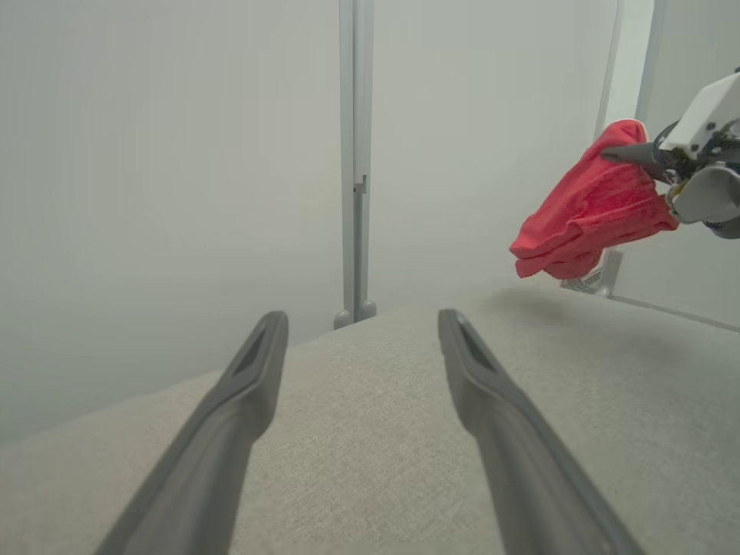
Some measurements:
<question>If you stretched a string from the grey metal post at x=357, y=163 straight to the garment at x=588, y=212, how long would it be? I need it in inches.</question>
<answer>16.2 inches.</answer>
<question>Compute the depth of the garment at x=588, y=212 in camera coordinates. I need it in inches.</question>
<answer>15.6 inches.</answer>
<question>The grey metal post at x=357, y=163 — depth? I need it in inches.</question>
<answer>27.3 inches.</answer>
<question>Please give distance of point x=233, y=461 from point x=405, y=482. I need it in inches.</question>
<answer>6.3 inches.</answer>
<question>From the camera, how far is point x=405, y=482? I need it in inches.</question>
<answer>7.8 inches.</answer>
<question>Point x=157, y=169 is how far from the camera? I need it in inches.</question>
<answer>19.1 inches.</answer>
